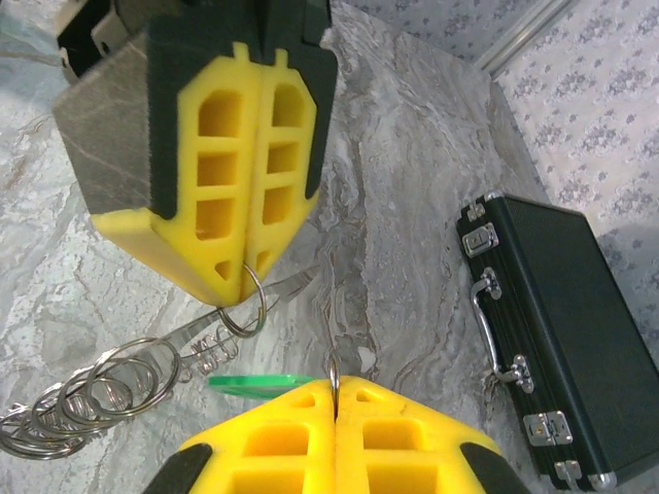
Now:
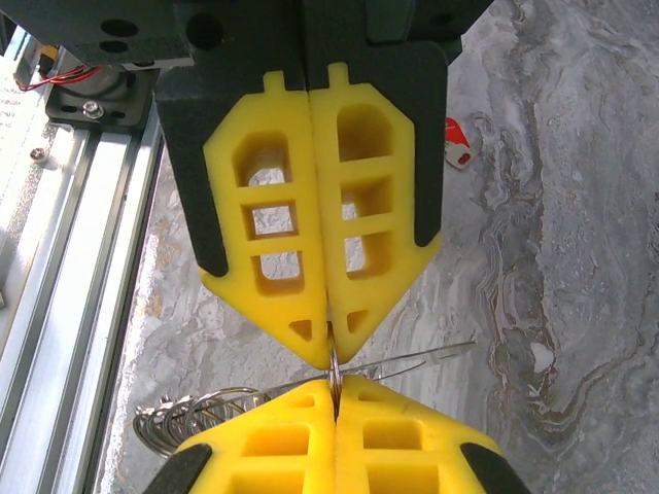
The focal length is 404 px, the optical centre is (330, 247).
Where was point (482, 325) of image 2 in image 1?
[318, 334]
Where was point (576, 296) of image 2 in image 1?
[391, 306]
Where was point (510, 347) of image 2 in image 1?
[341, 352]
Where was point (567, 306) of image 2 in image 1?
[385, 314]
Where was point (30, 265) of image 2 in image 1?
out of view
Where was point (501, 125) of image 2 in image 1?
[333, 157]
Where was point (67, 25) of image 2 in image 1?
moved
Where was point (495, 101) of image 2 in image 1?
[328, 136]
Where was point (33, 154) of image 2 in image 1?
out of view
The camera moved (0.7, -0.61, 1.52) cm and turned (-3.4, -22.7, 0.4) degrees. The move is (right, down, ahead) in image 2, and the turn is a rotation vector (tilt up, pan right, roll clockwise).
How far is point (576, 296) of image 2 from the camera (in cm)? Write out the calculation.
Same point in image 1: (391, 306)
Lens distortion: small
With the camera's turn undone = (391, 306) rotated by (3.4, 22.7, -0.4) degrees = (575, 288)
Shift in y = 288 - 296 = -8 px, too small to triangulate
Depth by eye ≈ 32.0 cm
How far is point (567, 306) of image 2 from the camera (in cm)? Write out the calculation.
Same point in image 1: (385, 314)
Lens distortion: small
With the camera's turn undone = (385, 314) rotated by (3.4, 22.7, -0.4) degrees = (567, 296)
Shift in y = 296 - 306 = -10 px
Pixels from centre = 296 - 247 = 49 px
Depth = (focal length × move down - pixels from centre × move ahead) / shift = (404 × (-0.61) - 49 × 1.52) / (-10) = (-246.44 - 74.48) / (-10) = -320.92 / (-10) = 32.1 cm
